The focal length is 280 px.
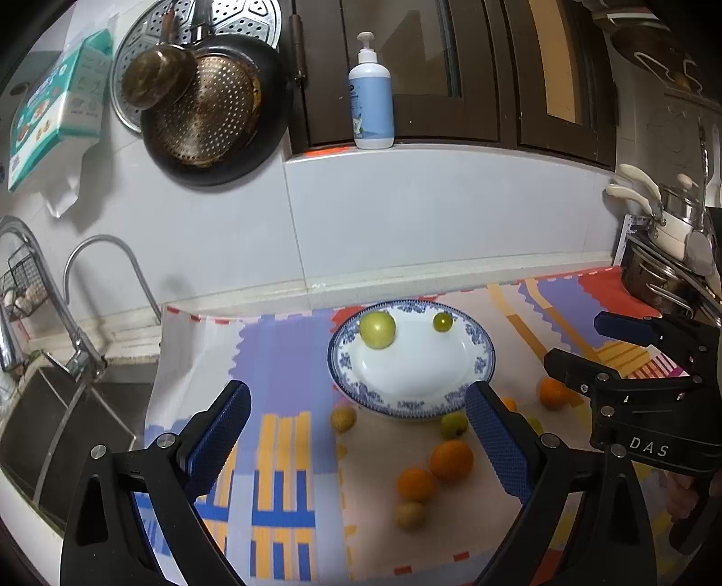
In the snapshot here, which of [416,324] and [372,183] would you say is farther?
[416,324]

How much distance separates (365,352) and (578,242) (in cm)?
50.9

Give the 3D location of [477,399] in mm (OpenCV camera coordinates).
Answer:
(47, 36, 97)

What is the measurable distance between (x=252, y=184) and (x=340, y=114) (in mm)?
175

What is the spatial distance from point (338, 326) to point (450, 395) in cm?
20.3

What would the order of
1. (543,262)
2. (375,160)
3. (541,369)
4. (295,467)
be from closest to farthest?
(295,467) → (541,369) → (375,160) → (543,262)

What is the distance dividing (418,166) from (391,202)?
0.068 meters

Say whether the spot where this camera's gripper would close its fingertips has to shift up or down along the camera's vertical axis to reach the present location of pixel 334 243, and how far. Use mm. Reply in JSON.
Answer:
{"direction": "up", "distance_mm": 130}

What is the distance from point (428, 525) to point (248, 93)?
0.483 metres

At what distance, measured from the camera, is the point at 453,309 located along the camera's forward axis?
411 mm

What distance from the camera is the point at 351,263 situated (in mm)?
431

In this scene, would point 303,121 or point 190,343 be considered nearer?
point 303,121

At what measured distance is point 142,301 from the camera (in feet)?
1.375

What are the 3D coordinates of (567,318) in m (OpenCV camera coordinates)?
(0.362, 0.020, 0.378)

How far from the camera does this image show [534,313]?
400mm

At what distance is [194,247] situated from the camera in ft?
1.252

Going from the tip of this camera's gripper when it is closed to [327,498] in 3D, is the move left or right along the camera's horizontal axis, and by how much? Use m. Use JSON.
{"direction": "left", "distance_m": 0.027}

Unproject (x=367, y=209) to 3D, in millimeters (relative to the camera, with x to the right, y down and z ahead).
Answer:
(14, -140, 385)

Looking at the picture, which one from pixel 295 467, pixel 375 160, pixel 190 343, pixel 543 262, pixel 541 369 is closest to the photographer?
pixel 295 467

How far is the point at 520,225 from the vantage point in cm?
41.6

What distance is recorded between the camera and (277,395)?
0.323 meters

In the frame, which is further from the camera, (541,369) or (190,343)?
(190,343)

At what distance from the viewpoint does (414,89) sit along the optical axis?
0.352 meters

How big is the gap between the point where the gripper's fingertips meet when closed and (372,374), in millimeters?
213

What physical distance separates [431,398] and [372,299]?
0.206m

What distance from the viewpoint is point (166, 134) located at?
9.51 inches

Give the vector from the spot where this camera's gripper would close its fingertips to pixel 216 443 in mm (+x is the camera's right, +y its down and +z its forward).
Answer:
(-46, 10, -57)
